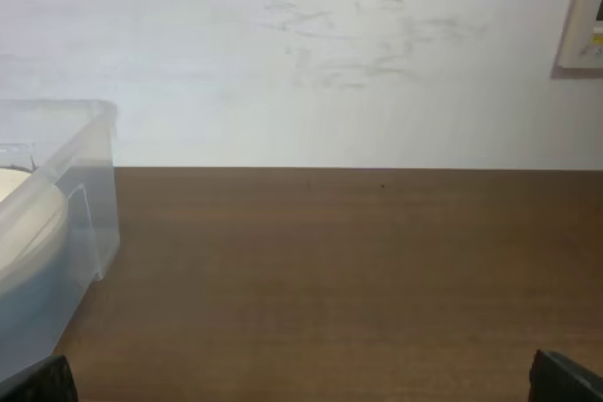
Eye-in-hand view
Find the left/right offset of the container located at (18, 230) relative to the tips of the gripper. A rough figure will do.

left: 16 cm

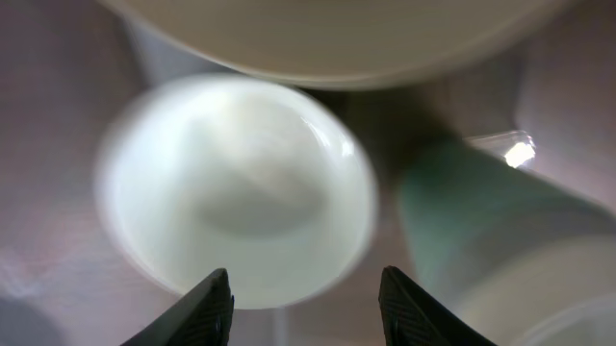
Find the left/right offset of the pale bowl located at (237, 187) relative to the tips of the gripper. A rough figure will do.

left: 5 cm

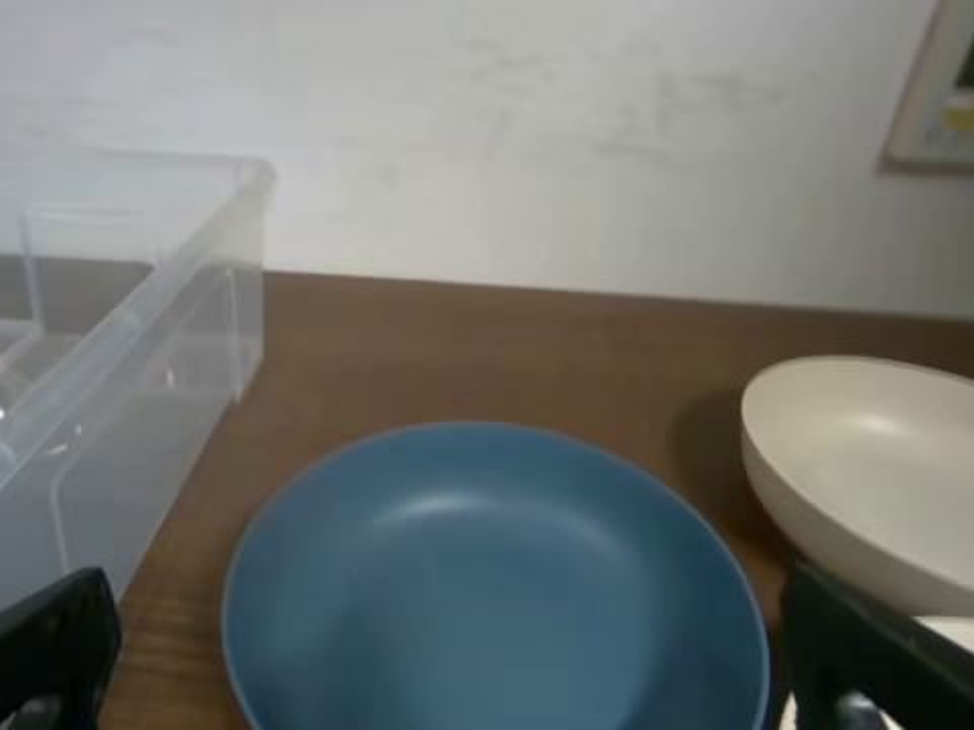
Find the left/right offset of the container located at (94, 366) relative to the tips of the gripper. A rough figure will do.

left: 11 cm

